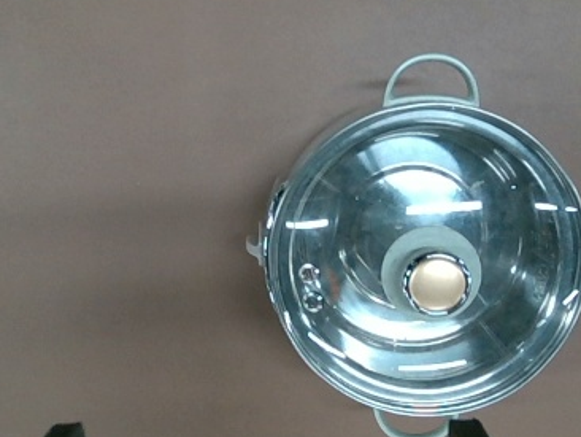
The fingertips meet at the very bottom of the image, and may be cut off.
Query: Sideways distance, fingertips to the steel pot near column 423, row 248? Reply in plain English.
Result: Should be 93 mm right.
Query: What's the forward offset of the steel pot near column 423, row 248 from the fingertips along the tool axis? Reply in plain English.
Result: 265 mm more.
